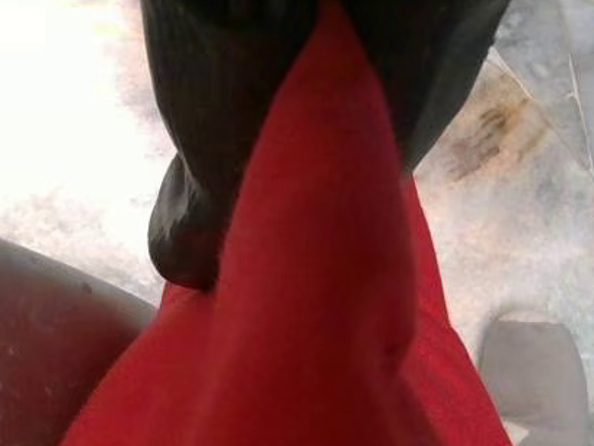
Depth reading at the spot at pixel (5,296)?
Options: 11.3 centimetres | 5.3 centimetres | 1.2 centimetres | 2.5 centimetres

11.3 centimetres

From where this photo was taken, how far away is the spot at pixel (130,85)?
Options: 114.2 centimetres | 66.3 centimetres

66.3 centimetres

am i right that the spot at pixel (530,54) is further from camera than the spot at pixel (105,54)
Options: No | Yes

Yes

